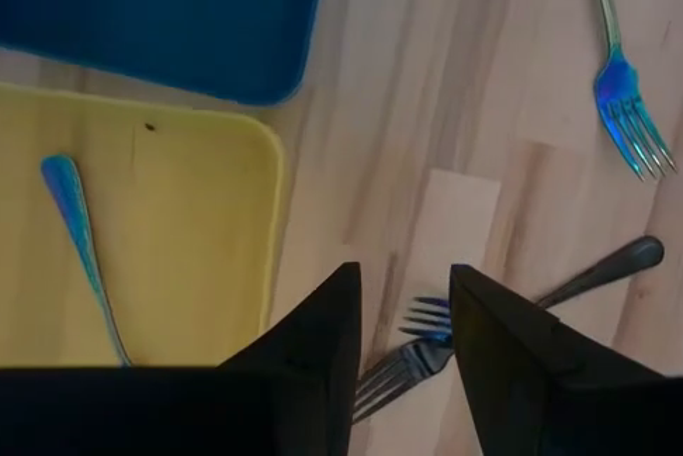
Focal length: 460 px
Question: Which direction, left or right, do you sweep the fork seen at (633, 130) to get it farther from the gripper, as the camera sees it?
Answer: right

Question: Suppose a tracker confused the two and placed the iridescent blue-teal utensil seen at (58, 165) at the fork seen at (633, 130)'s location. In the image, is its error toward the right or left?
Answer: right

